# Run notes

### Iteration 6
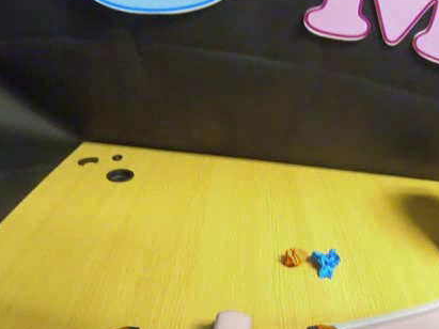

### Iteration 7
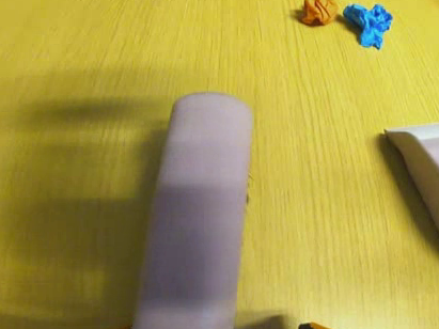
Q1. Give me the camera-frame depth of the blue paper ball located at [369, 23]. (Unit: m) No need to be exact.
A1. approx. 0.25 m

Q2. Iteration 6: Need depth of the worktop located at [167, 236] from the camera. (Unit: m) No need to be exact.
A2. approx. 0.49 m

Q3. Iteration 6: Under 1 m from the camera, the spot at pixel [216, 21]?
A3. yes

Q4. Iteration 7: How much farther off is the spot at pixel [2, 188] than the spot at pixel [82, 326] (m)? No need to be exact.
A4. approx. 0.04 m

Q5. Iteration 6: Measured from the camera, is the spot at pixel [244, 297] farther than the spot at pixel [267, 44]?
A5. no

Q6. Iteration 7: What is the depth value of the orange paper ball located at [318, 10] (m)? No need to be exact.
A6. approx. 0.25 m

